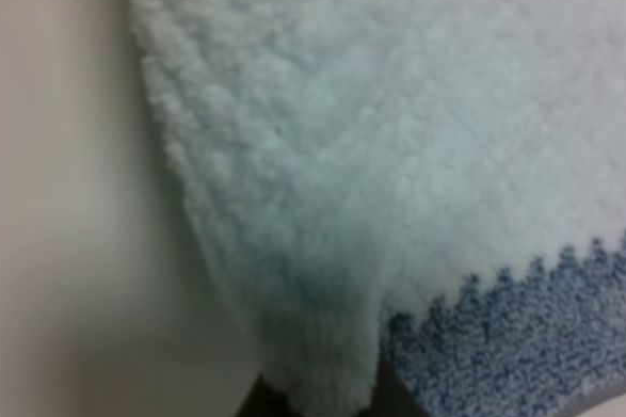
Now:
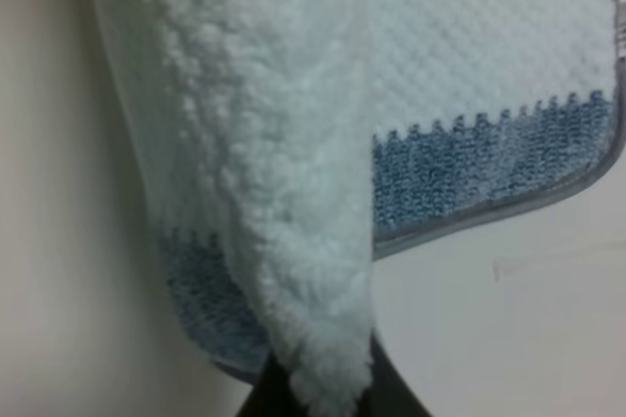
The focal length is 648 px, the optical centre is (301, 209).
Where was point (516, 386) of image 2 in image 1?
out of view
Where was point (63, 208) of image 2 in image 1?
[78, 287]
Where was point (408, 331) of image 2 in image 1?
out of view
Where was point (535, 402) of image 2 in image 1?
out of view
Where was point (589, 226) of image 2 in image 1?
out of view
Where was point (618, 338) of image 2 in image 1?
out of view
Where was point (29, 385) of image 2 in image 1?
out of view
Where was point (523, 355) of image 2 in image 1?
out of view
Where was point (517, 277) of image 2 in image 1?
out of view
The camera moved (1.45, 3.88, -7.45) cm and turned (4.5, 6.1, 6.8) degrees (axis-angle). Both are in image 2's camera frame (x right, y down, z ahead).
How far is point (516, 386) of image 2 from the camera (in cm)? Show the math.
In image 1: out of view, so can't triangulate
Depth ≈ 30.4 cm
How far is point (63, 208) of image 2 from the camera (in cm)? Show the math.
In image 1: (78, 287)
Lens distortion: small
Corrected for the turn = (78, 287) rotated by (-4.5, -6.1, -6.8) degrees = (9, 376)
Disparity in y = 376 - 208 = 168 px
Pixels from centre = 376 - 209 = 167 px
Depth = (focal length · move down - pixels from centre · move ahead) / disparity = (648 · 3.88 - 167 · (-7.45)) / 168 = (2514.24 - (-1244.15)) / 168 = 3758.39 / 168 = 22.4 cm
